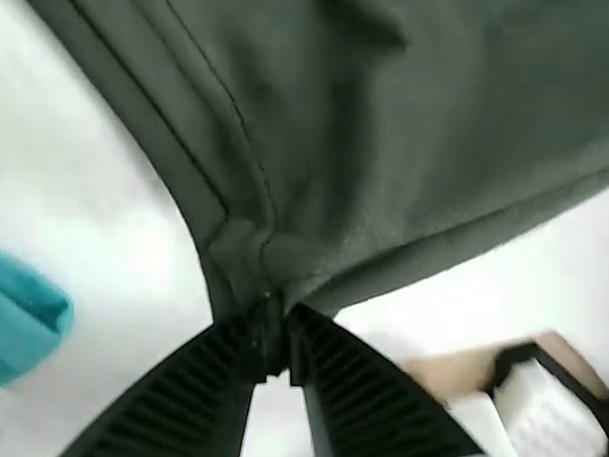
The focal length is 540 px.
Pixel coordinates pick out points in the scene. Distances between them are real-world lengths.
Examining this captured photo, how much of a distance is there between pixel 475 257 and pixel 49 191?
0.141 m

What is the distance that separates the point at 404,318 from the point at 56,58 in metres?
0.143

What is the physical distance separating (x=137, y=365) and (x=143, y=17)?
12.3 centimetres

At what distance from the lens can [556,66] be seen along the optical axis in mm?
160

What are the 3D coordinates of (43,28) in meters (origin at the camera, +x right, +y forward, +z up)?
(-0.066, 0.139, 0.051)

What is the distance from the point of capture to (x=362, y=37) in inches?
5.92

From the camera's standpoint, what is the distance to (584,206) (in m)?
0.186

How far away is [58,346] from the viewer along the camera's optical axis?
0.584 feet

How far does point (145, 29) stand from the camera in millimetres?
141

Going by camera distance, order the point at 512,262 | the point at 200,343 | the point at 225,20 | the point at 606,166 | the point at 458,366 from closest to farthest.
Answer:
the point at 200,343, the point at 225,20, the point at 606,166, the point at 512,262, the point at 458,366

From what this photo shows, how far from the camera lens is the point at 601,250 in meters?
0.196

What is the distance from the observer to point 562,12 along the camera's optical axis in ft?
0.508

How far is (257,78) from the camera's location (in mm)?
153

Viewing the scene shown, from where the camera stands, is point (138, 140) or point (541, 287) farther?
point (541, 287)

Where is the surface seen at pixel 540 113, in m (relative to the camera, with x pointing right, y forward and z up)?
(0.071, 0.163, 0.034)

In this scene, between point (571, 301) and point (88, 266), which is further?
point (571, 301)

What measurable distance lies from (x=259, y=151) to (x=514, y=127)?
0.253ft

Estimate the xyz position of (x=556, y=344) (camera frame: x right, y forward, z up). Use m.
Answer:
(0.104, 0.221, -0.048)

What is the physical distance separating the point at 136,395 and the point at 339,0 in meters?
0.109

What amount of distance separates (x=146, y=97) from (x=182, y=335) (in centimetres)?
8.9

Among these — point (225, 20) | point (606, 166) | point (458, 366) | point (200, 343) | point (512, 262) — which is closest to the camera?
point (200, 343)

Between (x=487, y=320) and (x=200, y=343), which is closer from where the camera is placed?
(x=200, y=343)

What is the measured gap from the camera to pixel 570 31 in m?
0.157
